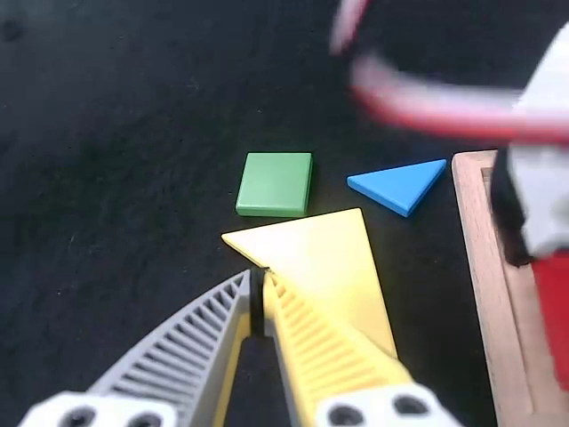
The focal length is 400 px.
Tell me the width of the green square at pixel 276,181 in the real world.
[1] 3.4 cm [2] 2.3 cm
[1]

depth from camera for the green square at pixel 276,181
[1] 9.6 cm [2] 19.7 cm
[2]

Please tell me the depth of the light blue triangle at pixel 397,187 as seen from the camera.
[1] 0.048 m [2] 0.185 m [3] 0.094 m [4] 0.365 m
[2]

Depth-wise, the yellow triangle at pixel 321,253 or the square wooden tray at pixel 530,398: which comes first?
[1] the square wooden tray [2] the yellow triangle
[1]

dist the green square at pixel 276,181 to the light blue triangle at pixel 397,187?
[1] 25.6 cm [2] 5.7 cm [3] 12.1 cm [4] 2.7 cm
[2]

